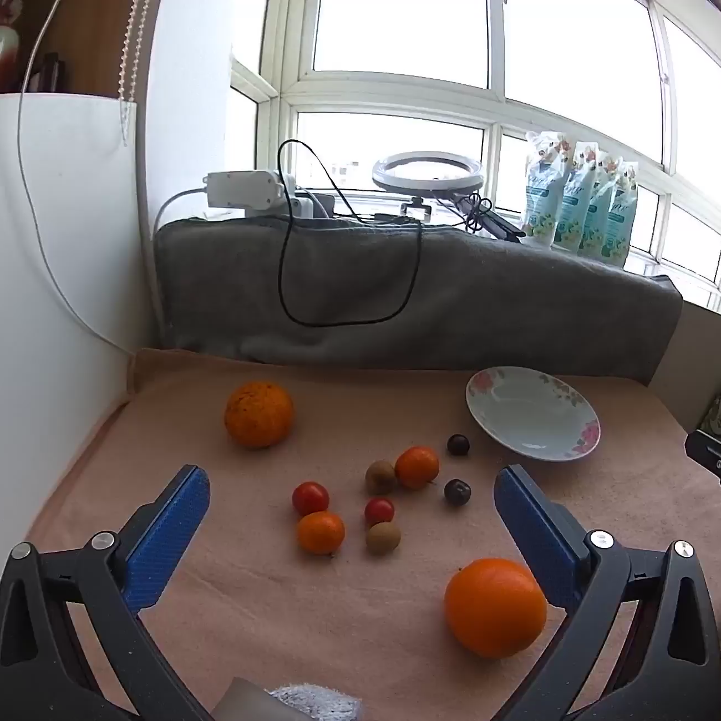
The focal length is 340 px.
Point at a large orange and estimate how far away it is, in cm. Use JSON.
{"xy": [258, 414], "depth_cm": 31.4}
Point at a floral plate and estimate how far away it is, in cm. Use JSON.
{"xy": [531, 414], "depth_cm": 38.8}
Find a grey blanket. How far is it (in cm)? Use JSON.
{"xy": [415, 294], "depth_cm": 39.5}
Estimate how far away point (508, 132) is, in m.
0.878
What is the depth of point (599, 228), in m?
0.492
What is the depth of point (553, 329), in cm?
41.2
